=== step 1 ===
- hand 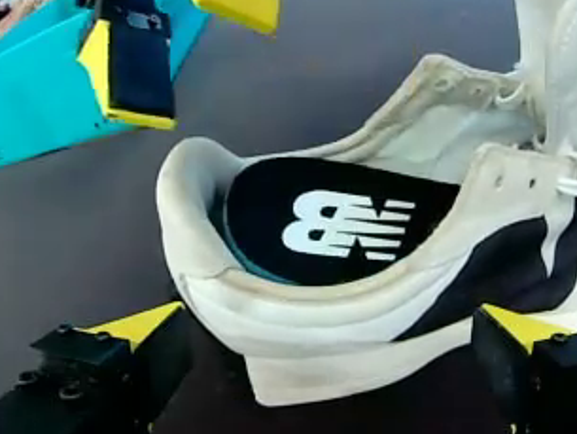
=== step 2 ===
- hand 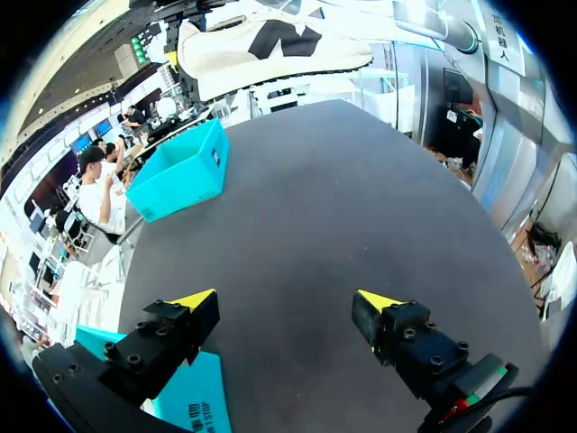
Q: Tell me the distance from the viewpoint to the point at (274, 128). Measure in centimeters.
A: 76.3 centimetres
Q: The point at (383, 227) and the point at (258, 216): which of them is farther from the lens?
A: the point at (258, 216)
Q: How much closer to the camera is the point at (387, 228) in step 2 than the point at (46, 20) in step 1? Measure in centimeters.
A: 24.3 centimetres
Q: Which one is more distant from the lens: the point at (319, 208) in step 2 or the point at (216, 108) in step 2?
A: the point at (216, 108) in step 2
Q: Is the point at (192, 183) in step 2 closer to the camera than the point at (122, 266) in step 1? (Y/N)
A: N
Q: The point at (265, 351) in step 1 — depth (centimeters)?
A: 15.2 centimetres
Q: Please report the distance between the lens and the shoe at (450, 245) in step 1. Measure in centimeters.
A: 11.5 centimetres
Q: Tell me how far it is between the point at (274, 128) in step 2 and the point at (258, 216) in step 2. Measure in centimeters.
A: 51.6 centimetres
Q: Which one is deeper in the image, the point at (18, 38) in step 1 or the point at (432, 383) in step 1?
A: the point at (18, 38) in step 1
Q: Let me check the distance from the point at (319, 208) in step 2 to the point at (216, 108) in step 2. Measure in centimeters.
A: 249.4 centimetres
